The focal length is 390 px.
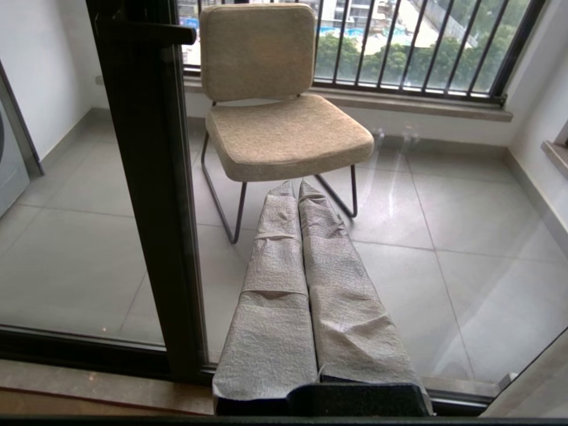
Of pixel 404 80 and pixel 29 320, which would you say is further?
pixel 404 80

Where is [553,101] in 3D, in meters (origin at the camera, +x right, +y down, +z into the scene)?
(1.279, -0.529, 1.912)

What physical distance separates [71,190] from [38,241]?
31.9 centimetres

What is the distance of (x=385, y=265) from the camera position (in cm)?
155.9

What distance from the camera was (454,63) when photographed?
2.12 m

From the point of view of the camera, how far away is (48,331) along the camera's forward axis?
1.14 m

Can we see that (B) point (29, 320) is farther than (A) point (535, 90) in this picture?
No

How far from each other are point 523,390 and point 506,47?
1.77m

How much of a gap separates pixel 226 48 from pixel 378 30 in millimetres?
889

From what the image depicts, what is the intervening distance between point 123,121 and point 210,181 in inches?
51.23

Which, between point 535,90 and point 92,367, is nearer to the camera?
point 92,367

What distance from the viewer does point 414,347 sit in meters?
1.30

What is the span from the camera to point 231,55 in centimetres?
160.2

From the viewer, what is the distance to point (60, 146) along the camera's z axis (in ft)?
6.33

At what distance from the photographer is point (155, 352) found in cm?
110.7

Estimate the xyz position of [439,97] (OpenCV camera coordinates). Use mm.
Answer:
(860, -635, 2209)

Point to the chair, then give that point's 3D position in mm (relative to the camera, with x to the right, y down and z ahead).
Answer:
(274,106), at (-42, -465, 1730)

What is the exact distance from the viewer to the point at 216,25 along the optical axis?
5.011 feet
